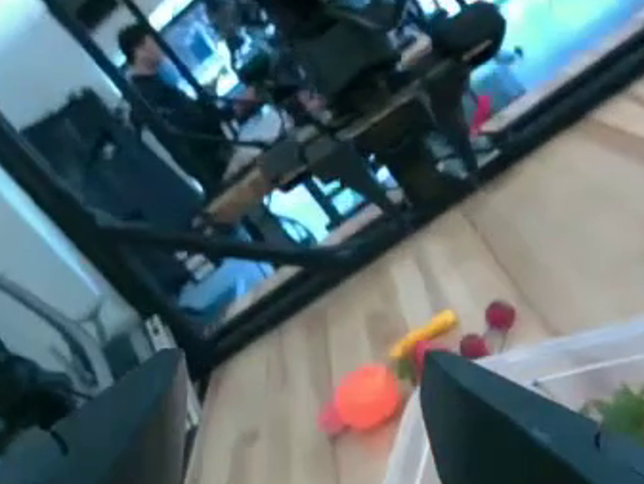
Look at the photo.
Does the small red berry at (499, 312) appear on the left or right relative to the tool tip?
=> Should be right.
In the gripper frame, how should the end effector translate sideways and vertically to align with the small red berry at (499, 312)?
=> Shift 17.1cm to the right and 14.2cm down.
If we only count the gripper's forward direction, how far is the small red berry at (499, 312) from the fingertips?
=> I'd say 33.9cm.
